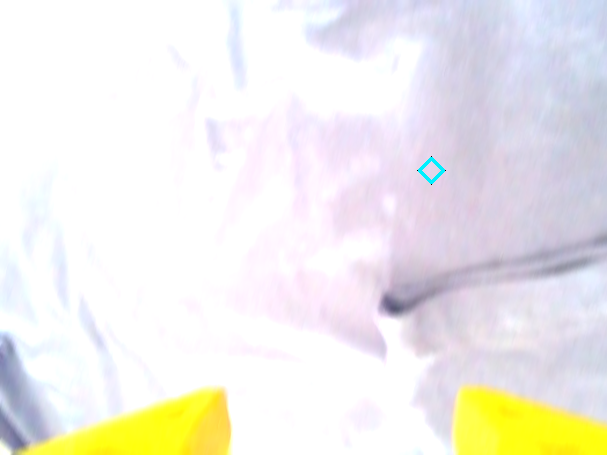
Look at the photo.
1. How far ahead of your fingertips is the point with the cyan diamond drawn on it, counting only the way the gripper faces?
Approx. 7.1 centimetres
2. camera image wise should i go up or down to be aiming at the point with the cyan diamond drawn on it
Up
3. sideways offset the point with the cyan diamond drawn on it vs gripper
Right by 2.9 centimetres
